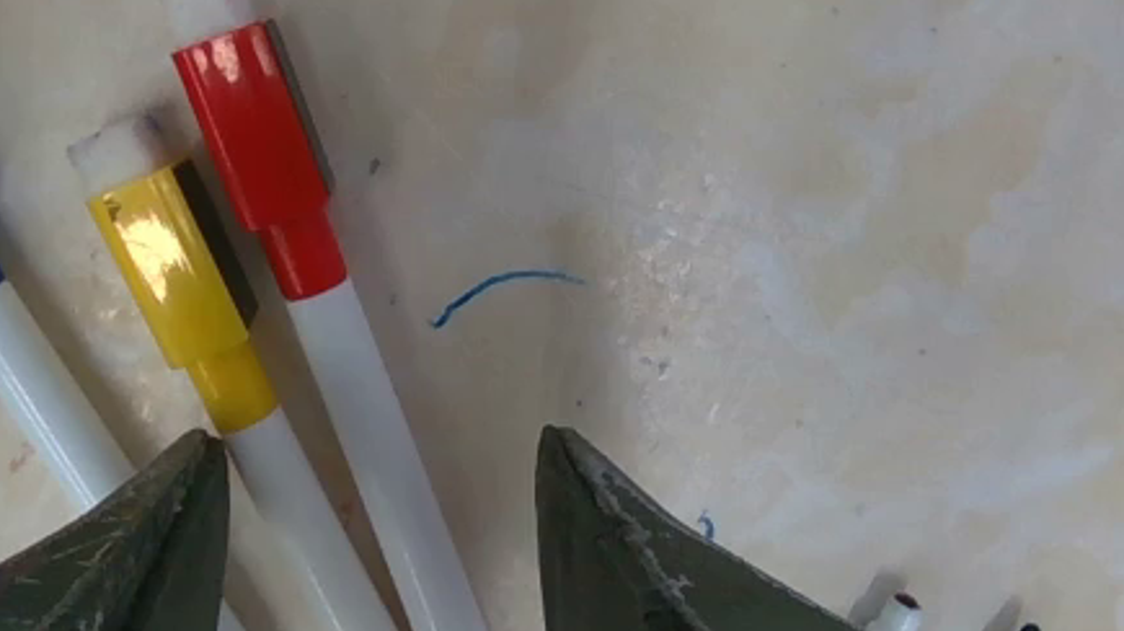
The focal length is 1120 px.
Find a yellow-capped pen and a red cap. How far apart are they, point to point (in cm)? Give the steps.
Yellow-capped pen: at (133, 166), depth ≈ 14.5 cm
Red cap: at (231, 68), depth ≈ 13.1 cm
Gap across the image ≈ 1.8 cm
Depth gap = 14.5 - 13.1 = 1.4 cm
Total distance = √(gap across the image² + depth gap²) = √(1.8² + 1.4²) = 2.3 cm
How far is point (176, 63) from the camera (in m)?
0.133
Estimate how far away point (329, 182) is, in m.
0.141
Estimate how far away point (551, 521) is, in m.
0.134
